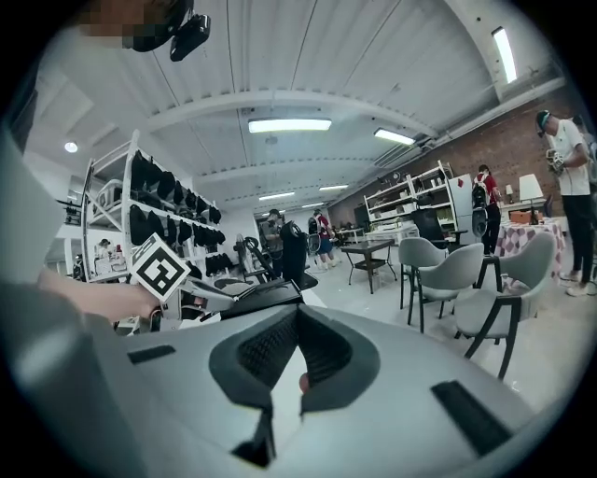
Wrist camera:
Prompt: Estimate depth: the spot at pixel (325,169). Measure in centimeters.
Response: It's roughly 390 centimeters from the lens.

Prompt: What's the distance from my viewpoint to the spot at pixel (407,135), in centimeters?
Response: I'd estimate 248 centimeters.

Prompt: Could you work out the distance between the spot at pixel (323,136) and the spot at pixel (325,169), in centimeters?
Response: roughly 147 centimeters

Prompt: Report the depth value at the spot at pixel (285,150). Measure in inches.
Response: It's about 108 inches away.

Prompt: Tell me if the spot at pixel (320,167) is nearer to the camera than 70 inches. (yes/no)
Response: No

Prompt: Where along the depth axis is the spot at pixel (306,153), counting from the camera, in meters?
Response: Looks like 3.00 meters.

